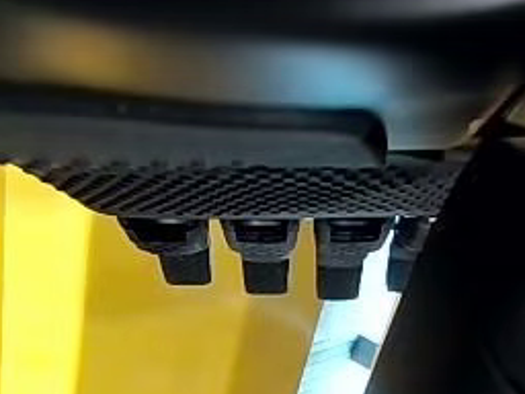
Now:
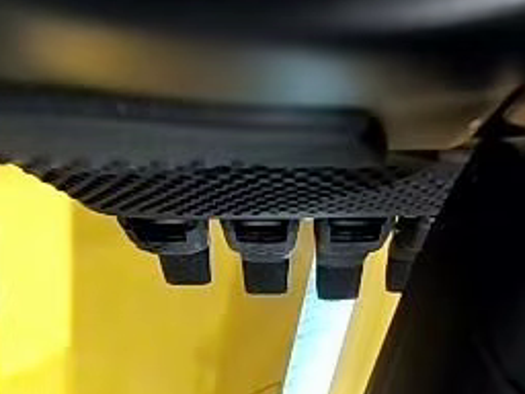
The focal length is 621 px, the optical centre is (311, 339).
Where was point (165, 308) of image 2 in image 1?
[166, 372]
